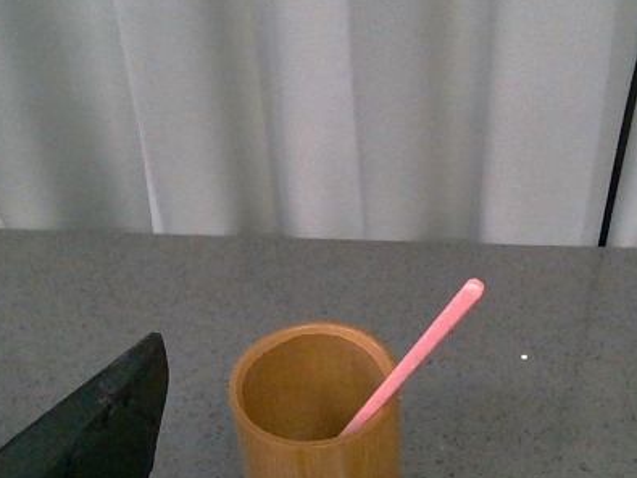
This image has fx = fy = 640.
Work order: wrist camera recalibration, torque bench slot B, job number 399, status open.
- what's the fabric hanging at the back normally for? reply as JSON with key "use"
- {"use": "covering a window or screening off an area"}
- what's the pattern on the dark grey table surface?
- Fine speckles.
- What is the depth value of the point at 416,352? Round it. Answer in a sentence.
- The point at 416,352 appears at a camera distance of 26 centimeters.
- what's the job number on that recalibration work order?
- The job number is 399.
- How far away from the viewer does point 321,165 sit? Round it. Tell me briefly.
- The camera depth at point 321,165 is 62 centimeters.
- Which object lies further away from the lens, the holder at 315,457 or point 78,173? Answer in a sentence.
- Of the holder at 315,457 and point 78,173, the camera is farther from point 78,173.
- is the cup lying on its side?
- No, it's upright.
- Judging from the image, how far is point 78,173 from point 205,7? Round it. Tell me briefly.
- Going straight from point 78,173 to point 205,7 covers 25 centimeters.
